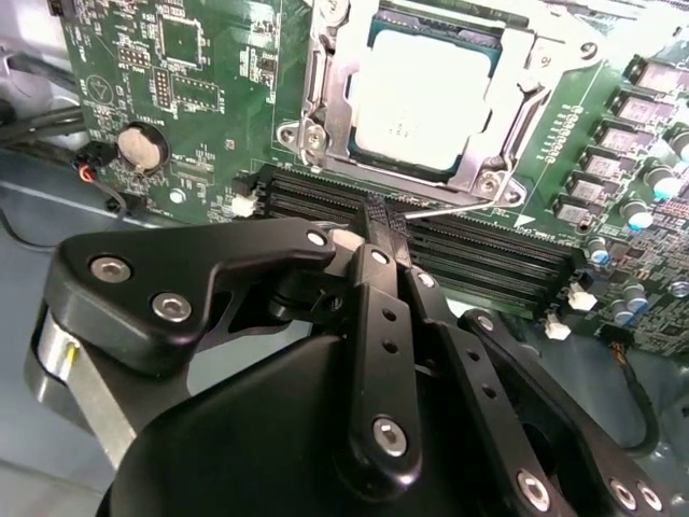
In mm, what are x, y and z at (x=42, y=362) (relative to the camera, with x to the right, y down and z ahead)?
(-53, 19, 75)

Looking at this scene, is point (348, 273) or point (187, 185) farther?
point (187, 185)

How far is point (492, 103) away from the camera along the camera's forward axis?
144 millimetres

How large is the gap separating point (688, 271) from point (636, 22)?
0.347 feet

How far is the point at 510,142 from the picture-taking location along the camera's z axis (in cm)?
15.3

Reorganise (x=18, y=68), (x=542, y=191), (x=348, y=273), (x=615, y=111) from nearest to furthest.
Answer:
1. (x=348, y=273)
2. (x=615, y=111)
3. (x=542, y=191)
4. (x=18, y=68)

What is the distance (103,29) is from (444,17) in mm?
129

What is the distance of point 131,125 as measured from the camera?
185 mm

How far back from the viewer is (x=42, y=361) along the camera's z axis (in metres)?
0.075

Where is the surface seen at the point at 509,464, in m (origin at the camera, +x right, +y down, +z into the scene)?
(0.027, 0.033, 0.067)

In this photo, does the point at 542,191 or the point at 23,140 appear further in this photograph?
the point at 23,140

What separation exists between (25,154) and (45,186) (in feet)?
0.104

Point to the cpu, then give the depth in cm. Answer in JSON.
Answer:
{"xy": [425, 102], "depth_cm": 14.8}

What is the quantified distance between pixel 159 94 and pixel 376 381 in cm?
16.0

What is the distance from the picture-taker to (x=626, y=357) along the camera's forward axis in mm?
191

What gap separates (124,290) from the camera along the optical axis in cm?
7.0

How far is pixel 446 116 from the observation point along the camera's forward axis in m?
0.149

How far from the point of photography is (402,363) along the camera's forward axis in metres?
0.080
